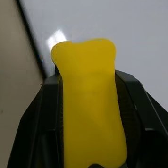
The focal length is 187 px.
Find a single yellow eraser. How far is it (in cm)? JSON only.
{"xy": [89, 105], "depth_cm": 8.4}
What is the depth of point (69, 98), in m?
0.088
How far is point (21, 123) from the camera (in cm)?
6.5
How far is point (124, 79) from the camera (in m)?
0.084
